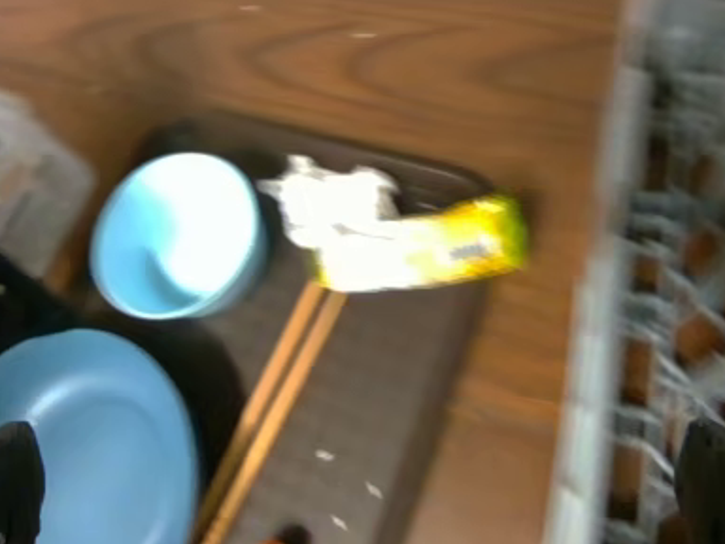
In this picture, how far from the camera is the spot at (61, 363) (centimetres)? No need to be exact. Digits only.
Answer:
43
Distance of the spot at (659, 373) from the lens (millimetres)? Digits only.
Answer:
348
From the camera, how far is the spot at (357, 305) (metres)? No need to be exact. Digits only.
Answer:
0.42
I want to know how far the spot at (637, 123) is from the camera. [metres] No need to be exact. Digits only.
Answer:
0.32
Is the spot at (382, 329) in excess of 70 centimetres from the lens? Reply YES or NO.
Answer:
NO
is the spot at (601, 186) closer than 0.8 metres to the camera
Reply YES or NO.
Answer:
YES
